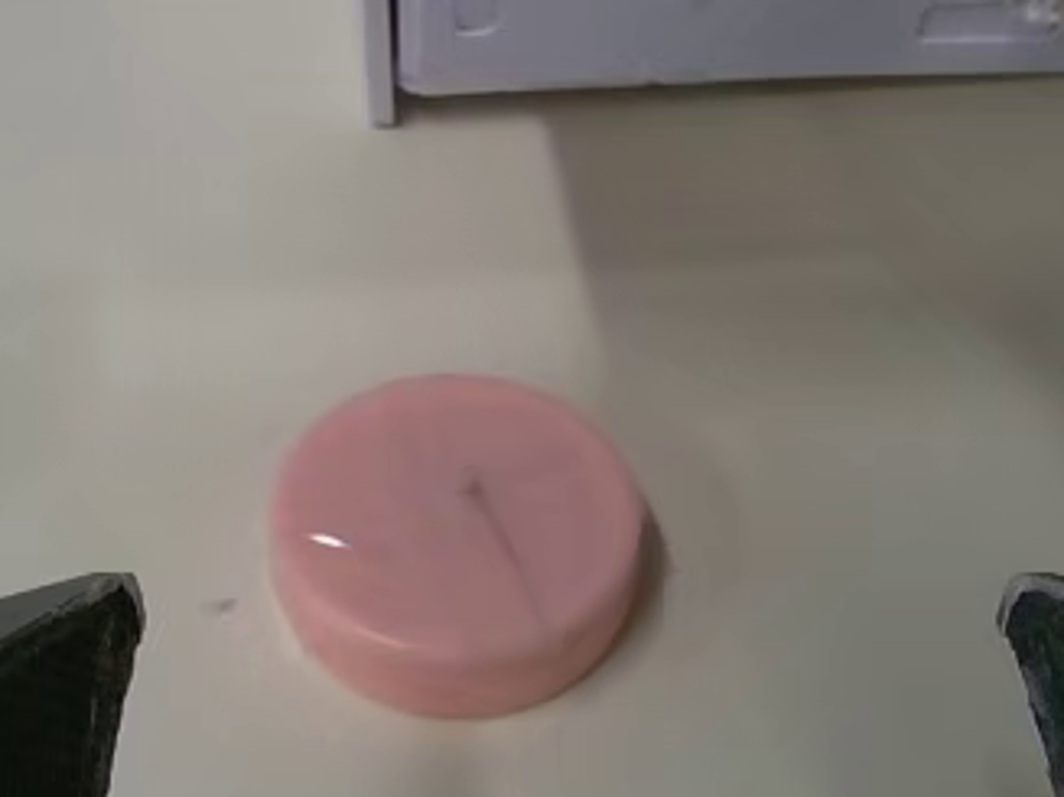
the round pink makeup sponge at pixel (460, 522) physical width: 53mm
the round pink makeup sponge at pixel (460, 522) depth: 187mm
